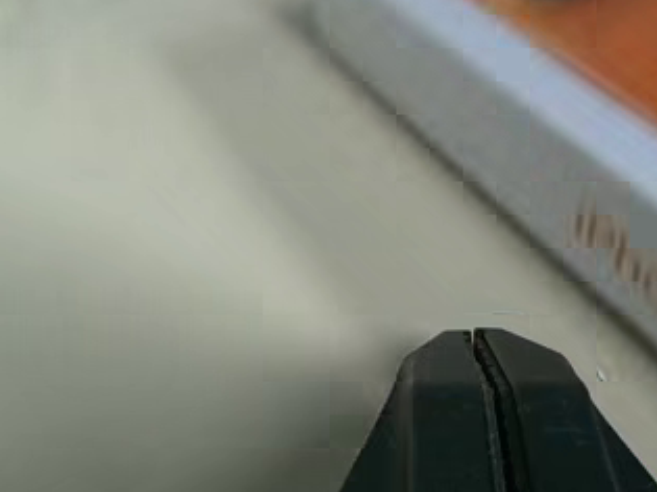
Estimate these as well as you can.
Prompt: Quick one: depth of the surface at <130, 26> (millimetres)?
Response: Looks like 164 mm.

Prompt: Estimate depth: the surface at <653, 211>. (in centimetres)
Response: I'd say 10 cm.

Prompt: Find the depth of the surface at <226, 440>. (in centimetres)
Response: Around 10 cm.

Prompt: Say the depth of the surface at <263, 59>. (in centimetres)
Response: 16 cm, roughly.

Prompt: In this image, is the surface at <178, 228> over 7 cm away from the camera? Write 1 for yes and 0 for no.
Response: 1

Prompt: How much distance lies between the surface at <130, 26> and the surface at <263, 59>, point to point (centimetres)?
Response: It comes to 3 cm.

